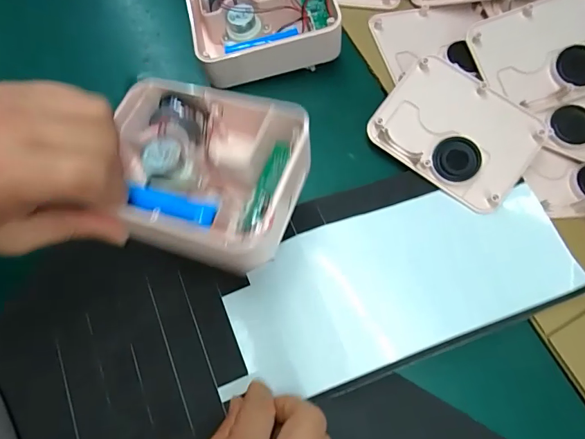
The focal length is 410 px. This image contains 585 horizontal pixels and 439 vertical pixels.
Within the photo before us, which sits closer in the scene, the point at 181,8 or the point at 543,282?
the point at 543,282

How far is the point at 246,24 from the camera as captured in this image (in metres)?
0.360

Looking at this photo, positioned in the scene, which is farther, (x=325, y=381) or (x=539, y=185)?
(x=539, y=185)

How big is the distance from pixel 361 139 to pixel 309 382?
205 mm

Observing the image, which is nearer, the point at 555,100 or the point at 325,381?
the point at 325,381

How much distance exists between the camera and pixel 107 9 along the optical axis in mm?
547

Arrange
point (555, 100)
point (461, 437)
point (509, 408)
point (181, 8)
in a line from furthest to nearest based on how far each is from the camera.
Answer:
1. point (181, 8)
2. point (555, 100)
3. point (509, 408)
4. point (461, 437)

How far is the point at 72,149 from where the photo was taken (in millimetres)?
201

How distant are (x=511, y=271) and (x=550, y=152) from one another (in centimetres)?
12.1

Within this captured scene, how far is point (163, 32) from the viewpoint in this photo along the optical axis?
555 mm

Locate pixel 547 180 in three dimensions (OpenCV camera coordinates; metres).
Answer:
(0.220, -0.034, 0.351)

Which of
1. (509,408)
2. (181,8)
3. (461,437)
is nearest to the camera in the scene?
(461,437)

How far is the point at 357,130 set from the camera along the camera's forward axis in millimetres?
363

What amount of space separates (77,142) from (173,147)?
0.198 ft

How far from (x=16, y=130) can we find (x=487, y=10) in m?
0.421

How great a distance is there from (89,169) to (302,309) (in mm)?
181

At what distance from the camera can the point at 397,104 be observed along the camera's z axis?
35.5 cm

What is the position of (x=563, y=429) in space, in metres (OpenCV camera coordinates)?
(0.206, 0.160, 0.311)

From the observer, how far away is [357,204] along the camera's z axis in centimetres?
33.3

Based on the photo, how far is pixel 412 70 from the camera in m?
0.359

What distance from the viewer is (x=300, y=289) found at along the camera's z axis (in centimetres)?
31.5

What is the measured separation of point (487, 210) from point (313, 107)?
0.174 m

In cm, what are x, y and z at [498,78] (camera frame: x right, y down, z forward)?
(18.7, -12.8, 37.2)
